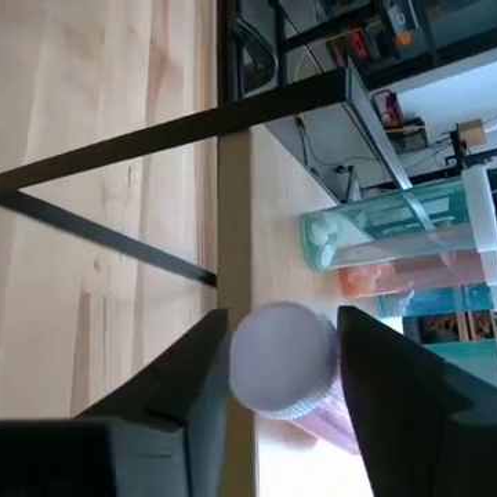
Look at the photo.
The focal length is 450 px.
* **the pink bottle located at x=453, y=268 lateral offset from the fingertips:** 6.8 cm right.
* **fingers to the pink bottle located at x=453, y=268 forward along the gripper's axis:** 6.1 cm.
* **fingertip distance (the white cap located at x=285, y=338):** 1.2 cm.
